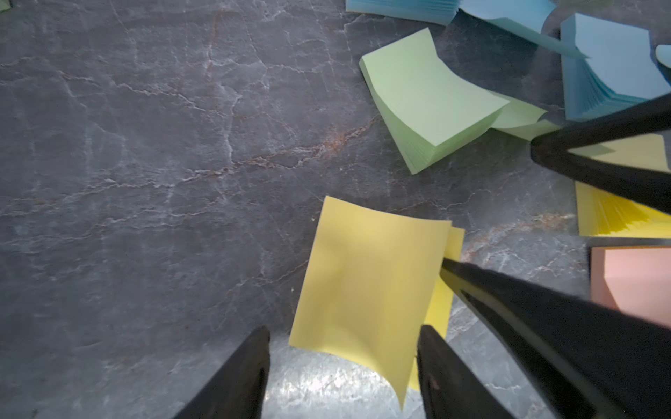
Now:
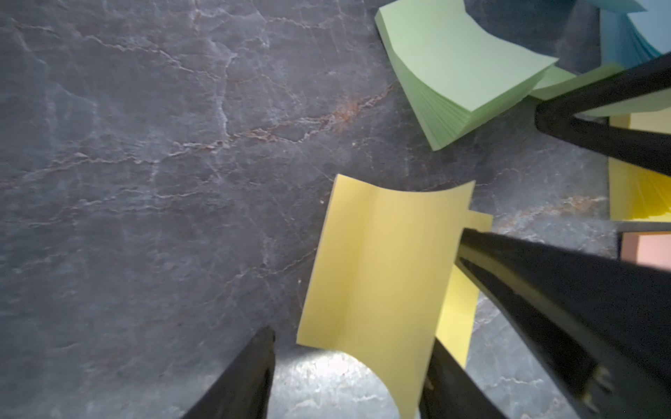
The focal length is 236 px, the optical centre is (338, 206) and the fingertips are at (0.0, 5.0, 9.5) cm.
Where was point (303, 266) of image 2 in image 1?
[295, 276]
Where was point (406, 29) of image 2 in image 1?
[386, 73]
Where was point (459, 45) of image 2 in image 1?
[430, 86]
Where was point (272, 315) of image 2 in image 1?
[267, 320]
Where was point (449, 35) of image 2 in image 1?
[422, 77]
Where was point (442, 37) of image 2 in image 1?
[416, 79]
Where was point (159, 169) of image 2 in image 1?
[174, 192]
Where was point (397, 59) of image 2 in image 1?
[378, 97]
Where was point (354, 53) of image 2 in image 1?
[341, 92]
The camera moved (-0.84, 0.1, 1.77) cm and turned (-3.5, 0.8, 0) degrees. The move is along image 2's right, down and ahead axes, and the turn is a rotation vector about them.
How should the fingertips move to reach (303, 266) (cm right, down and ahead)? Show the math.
Match in image 1: (295, 276)
Lens distortion: small, but non-square pixels can throw off triangulation
Depth by eye ~ 11.9 cm
Right of the camera ~ -1.8 cm
Down from the camera ~ 2.8 cm
Offset = (right, down, depth) - fingertips = (-1.8, 2.8, 11.9) - (0.0, 5.0, 9.5) = (-1.8, -2.2, 2.4) cm
Between the fingers? no
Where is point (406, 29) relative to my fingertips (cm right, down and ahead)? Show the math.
Match in image 1: (386, 73)
Lens distortion: small
Corrected for the turn = (386, 73) rotated by (3.5, -0.8, 0) degrees = (384, 54)
Parallax in y = 54 - 29 = 25 px
Pixels from centre = 54 - 206 = -152 px
Depth = (focal length * move down - pixels from centre * move ahead) / parallax = (236 * 0.1 - (-152) * 1.77) / 25 = (23.6 - (-269.04)) / 25 = 292.64 / 25 = 11.7 cm
Right of the camera ~ 3.4 cm
Down from the camera ~ -8.2 cm
Offset = (right, down, depth) - fingertips = (3.4, -8.2, 11.7) - (0.0, 5.0, 9.5) = (3.4, -13.2, 2.2) cm
Between the fingers? no
